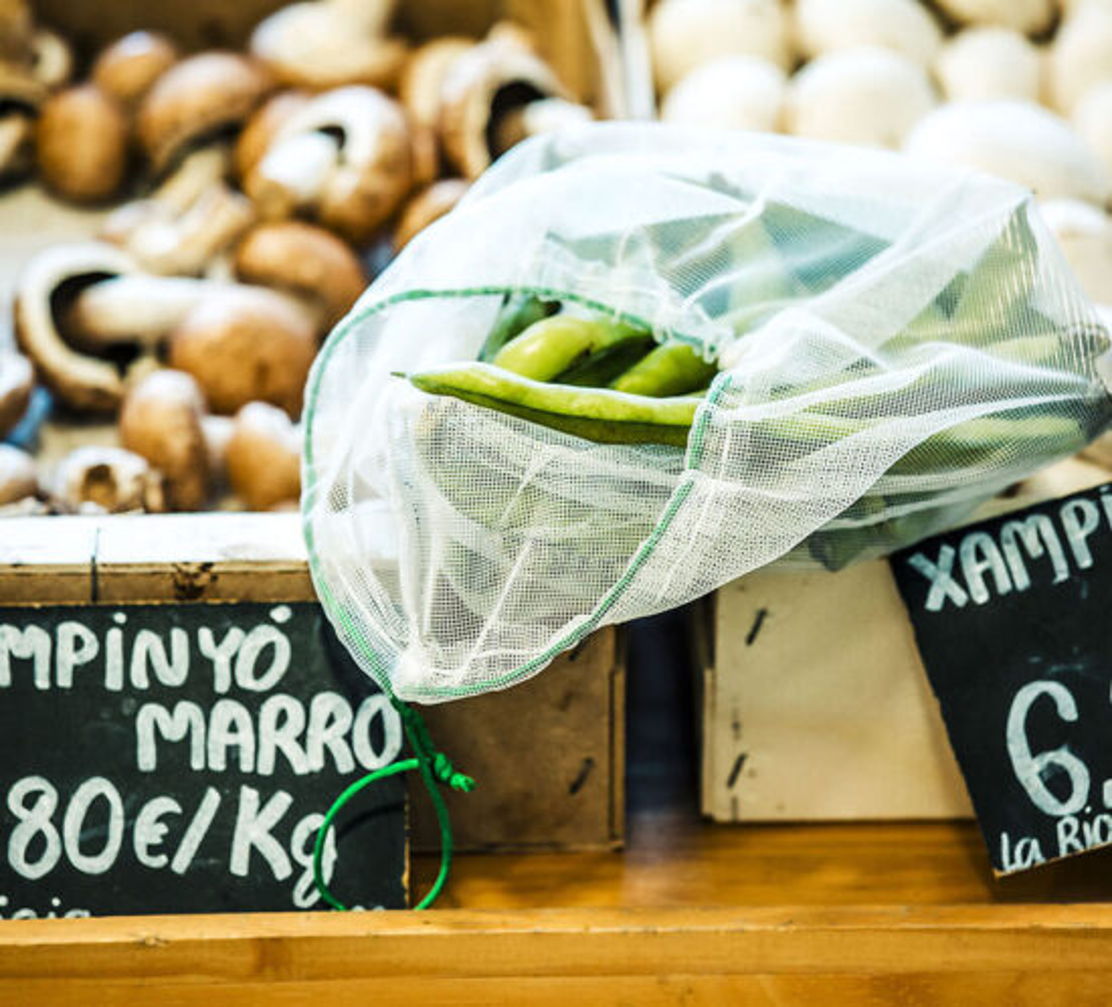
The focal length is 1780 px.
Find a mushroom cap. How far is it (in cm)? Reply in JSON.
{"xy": [47, 326], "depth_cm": 60.4}
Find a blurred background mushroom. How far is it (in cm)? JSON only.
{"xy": [336, 162], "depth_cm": 64.2}
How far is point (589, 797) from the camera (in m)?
0.474
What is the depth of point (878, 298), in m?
0.449
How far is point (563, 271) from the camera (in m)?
0.448
